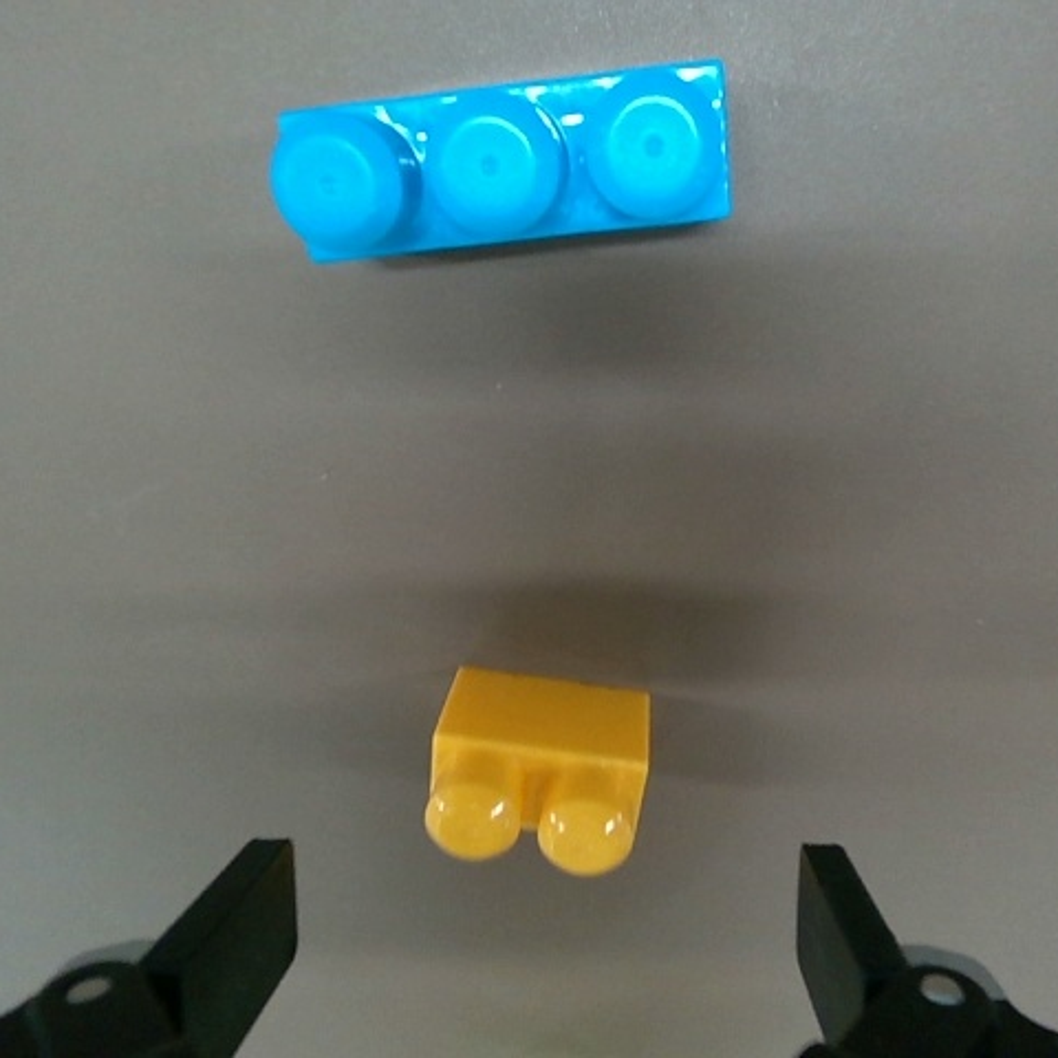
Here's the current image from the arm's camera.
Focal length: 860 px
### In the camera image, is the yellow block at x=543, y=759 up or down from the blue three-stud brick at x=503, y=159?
down

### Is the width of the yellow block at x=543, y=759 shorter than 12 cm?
yes

